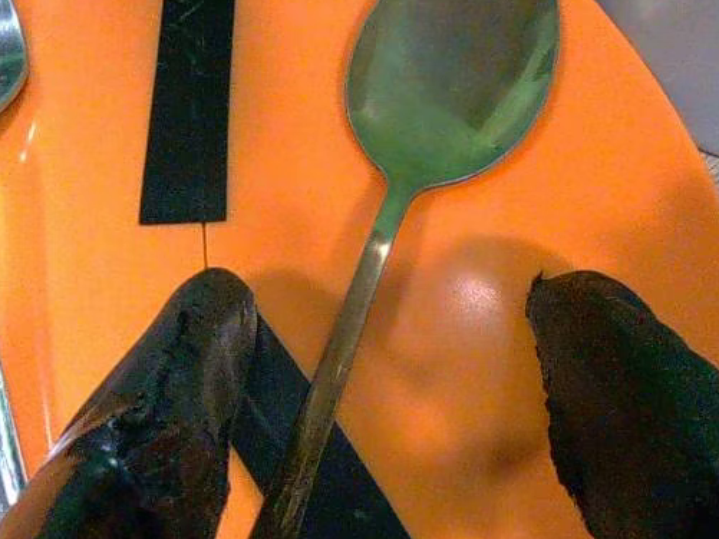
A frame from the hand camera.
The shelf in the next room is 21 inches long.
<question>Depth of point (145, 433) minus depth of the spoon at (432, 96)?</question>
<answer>About -5.2 cm.</answer>
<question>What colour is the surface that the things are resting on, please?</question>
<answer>Bright orange</answer>
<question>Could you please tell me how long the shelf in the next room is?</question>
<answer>The shelf in the next room is 21 inches long.</answer>
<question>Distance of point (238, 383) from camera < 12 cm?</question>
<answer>Yes.</answer>
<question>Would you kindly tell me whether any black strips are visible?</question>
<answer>Yes, there are.</answer>
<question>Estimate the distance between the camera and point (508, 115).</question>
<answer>About 11.4 cm.</answer>
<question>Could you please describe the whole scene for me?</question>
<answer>A metal spoon lies on a bright orange surface between two dark gripper fingers. Black strips also lie on the surface, and parts of other shiny metal objects show at the left edge.</answer>
